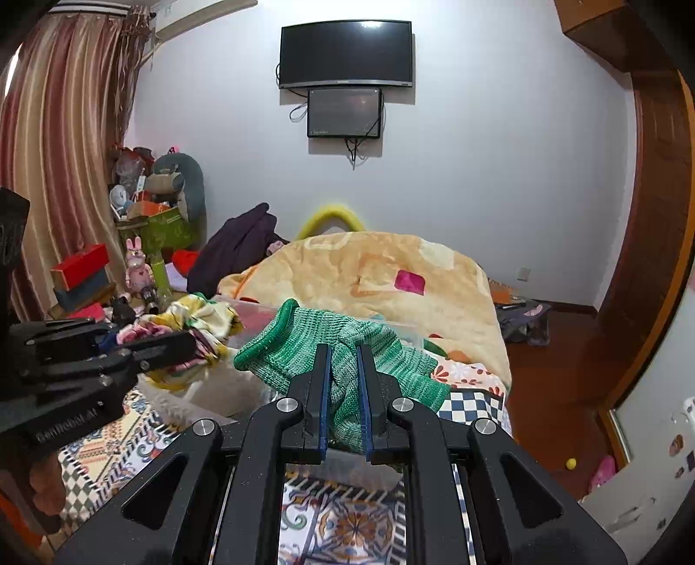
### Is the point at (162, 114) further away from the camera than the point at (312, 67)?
yep

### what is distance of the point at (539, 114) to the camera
Depth: 3.2 ft.

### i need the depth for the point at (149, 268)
Roughly 3.0 ft.

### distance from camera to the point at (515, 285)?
5.0 ft.

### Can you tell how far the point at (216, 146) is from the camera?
I'd estimate 4.7 ft.

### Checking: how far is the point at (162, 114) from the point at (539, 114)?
Around 8.2 ft.

